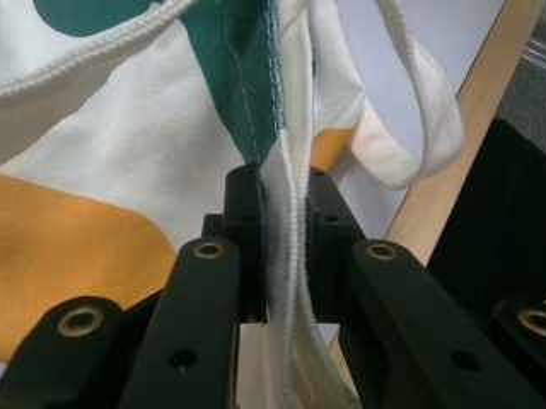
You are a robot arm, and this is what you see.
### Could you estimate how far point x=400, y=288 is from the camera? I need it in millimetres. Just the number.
65

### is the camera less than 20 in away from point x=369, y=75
Yes.

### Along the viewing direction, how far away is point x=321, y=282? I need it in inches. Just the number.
3.3

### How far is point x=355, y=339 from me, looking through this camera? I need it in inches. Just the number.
3.0

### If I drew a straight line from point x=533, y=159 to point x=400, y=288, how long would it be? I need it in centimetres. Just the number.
38.0

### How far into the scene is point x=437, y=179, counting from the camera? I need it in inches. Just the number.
9.6

